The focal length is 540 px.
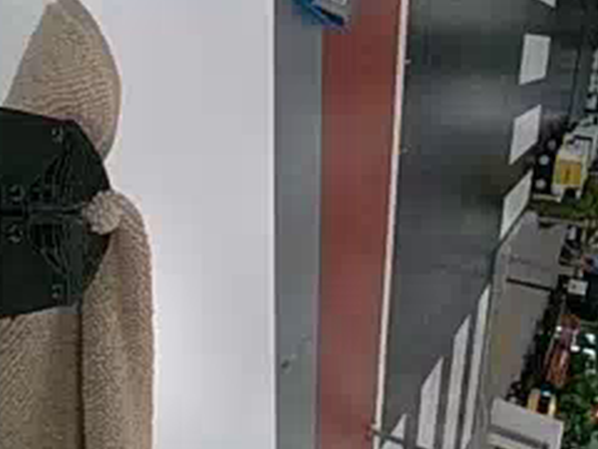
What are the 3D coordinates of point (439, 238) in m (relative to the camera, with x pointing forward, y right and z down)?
(4.215, 1.093, 0.105)

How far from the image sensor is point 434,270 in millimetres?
4260

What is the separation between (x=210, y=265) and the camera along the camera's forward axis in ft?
1.698

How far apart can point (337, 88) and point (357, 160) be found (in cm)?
43.1

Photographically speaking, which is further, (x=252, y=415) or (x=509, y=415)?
(x=509, y=415)

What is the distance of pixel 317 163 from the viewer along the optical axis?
2336 mm

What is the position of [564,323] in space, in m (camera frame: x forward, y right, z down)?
(11.034, 5.391, 1.998)

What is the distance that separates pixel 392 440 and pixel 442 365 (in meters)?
1.388

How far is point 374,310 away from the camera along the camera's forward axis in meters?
3.245

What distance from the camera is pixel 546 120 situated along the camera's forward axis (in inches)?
319.44

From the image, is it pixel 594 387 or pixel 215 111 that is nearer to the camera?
pixel 215 111

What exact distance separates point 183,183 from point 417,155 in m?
3.182

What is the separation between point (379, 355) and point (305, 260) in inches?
52.32

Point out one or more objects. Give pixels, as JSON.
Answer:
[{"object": "towel", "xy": [120, 377]}]

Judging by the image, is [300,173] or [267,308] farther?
[300,173]

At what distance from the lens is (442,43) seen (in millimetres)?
3569

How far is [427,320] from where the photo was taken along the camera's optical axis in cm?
429.3

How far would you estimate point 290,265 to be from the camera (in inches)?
89.99
